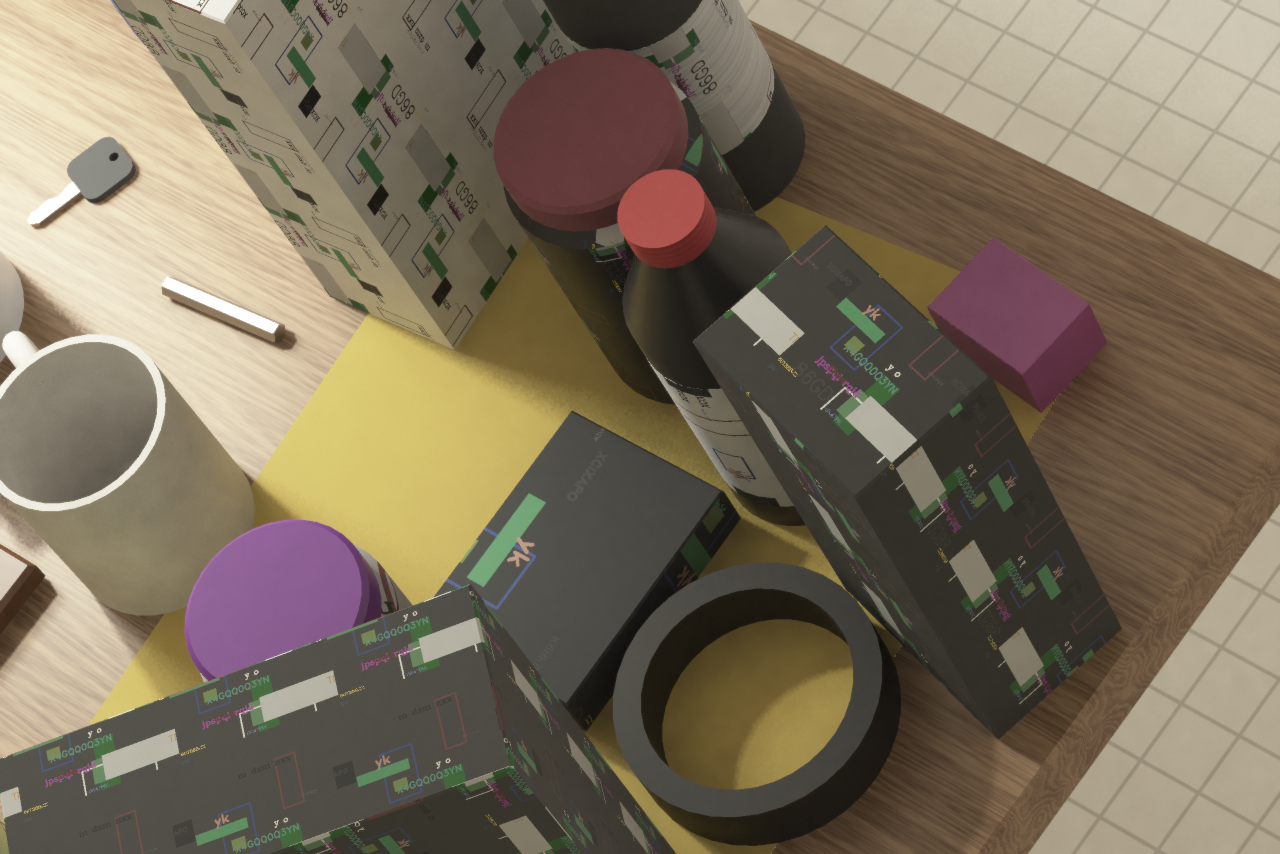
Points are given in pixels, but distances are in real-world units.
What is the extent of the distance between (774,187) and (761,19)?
1.209 metres

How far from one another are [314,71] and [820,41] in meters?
1.315

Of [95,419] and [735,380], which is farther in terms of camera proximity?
[95,419]

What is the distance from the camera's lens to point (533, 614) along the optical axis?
5.425ft

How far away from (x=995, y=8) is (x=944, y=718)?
1.320 metres

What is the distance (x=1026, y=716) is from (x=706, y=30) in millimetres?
265

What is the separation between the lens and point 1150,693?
8.583ft

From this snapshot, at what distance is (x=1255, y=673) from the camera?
2.602 metres

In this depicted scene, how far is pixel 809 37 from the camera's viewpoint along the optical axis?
114.53 inches

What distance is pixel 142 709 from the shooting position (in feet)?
4.740

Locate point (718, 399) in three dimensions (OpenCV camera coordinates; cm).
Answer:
(2.6, -0.9, 158.7)

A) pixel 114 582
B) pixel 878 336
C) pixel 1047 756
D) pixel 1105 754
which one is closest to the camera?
pixel 878 336

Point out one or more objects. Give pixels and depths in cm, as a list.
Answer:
- block (1018, 324): 164.1 cm
- key (90, 178): 183.8 cm

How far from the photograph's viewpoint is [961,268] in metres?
1.694

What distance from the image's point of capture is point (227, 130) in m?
1.666

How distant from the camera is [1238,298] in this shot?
1651mm

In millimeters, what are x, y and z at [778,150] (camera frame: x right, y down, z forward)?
(51, -101, 1720)

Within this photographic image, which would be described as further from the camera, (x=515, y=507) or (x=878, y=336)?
(x=515, y=507)
